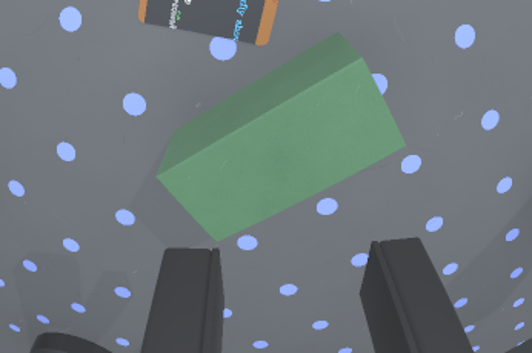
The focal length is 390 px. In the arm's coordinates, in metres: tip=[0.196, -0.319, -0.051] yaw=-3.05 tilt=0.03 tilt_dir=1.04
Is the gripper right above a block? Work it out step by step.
Block: at (280, 140)
Where the gripper would land: (283, 173)
Error right in the image ≈ -0.001 m
Error up in the image ≈ 0.013 m
Image right, in the arm's axes = (cos(yaw), sin(yaw)) = (cos(-3.05), sin(-3.05)) = (-0.996, -0.091)
Image up, in the arm's axes = (-sin(yaw), cos(yaw)) = (0.091, -0.996)
Move = error right * image right + error up * image up = -0.001 * (-0.996, -0.091) + 0.013 * (0.091, -0.996) = (0.002, -0.013) m
New position = tip + move = (0.196, -0.319) + (0.002, -0.013) = (0.198, -0.332) m
Distance to move = sqrt(0.002^2 + (-0.013)^2) = 0.013 m
Lined up (within 0.02 m)? 0.013 < 0.02, so yes
